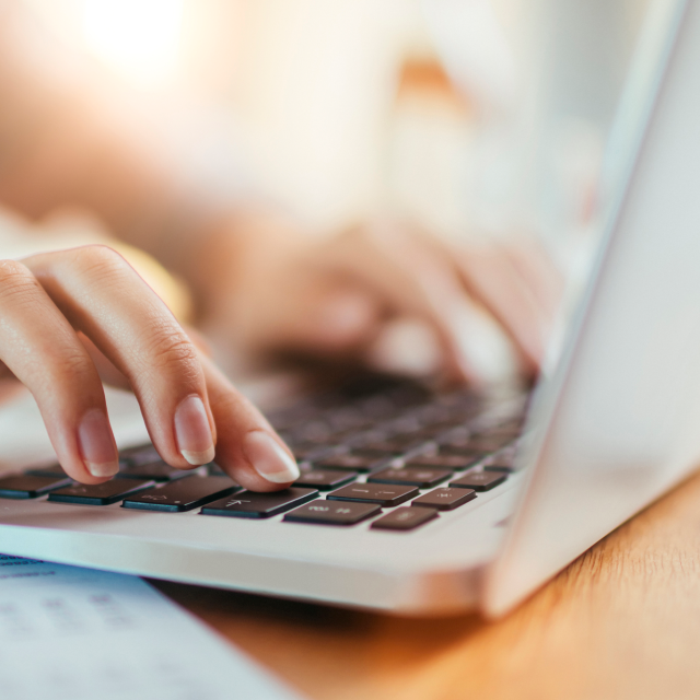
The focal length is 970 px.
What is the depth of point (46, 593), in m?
0.16
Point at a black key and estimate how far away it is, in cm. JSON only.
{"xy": [183, 494], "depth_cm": 17.7}
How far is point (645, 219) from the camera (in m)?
0.14
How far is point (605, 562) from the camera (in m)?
0.16
